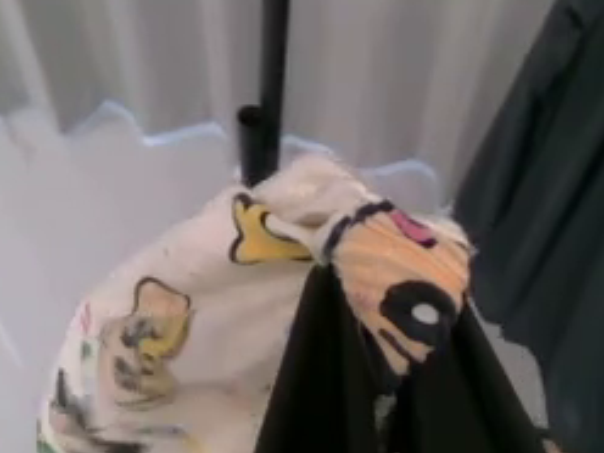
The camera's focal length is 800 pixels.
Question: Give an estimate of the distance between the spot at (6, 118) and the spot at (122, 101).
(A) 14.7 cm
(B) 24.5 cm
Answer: B

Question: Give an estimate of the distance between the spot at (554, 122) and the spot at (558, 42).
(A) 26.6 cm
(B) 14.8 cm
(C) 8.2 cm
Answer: C

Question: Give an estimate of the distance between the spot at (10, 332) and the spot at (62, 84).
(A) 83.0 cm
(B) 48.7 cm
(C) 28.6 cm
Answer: B

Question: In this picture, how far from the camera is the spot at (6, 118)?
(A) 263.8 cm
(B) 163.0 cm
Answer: B

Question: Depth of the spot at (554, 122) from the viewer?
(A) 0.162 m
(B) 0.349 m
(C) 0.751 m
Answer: C

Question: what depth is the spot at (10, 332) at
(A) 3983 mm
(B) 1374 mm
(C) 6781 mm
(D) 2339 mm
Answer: B

